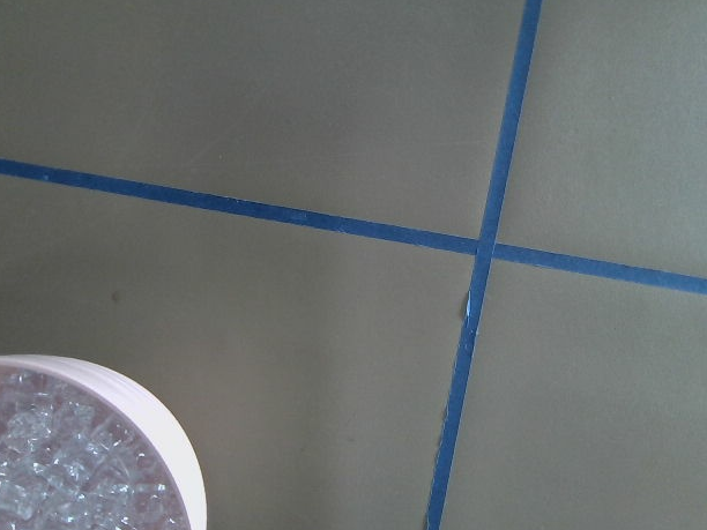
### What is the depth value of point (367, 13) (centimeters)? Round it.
33 centimeters

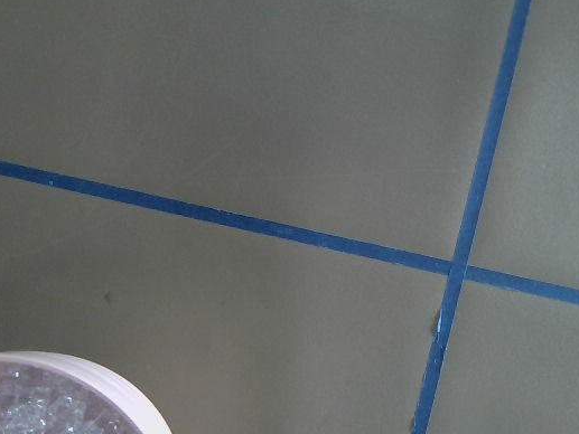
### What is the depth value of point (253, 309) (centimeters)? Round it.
36 centimeters

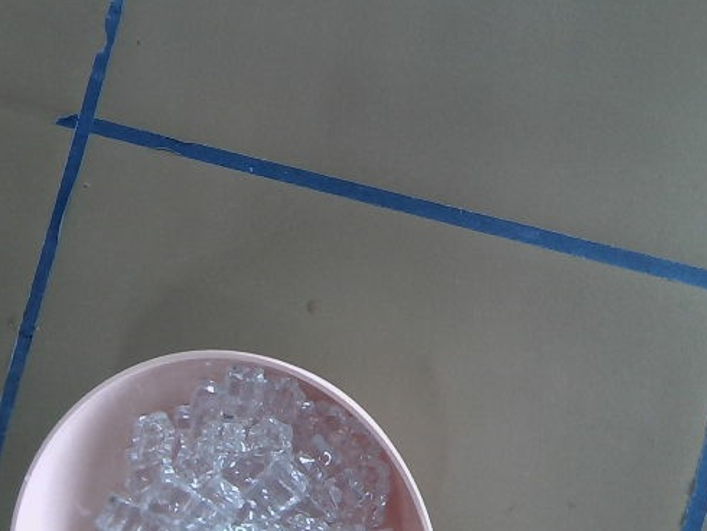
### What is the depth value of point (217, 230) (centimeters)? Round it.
41 centimeters

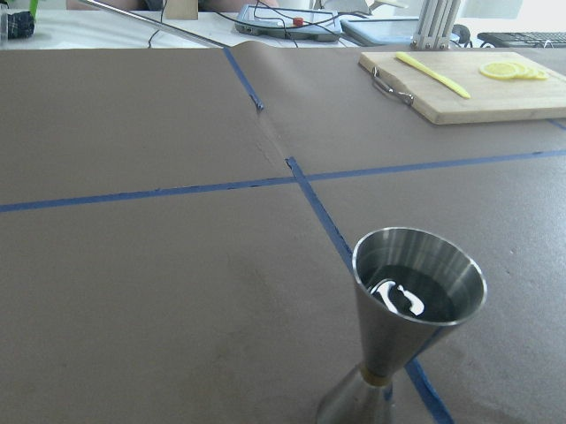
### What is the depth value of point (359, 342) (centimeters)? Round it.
26 centimeters

